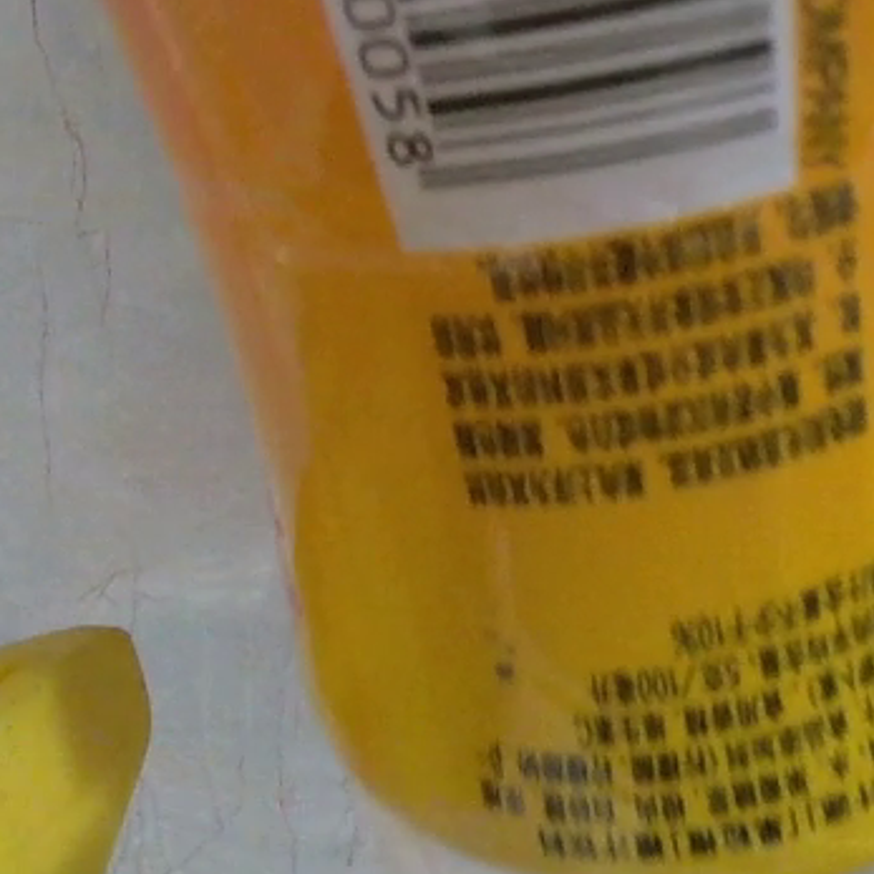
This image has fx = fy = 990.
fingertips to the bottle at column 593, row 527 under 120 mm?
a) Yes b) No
a) Yes
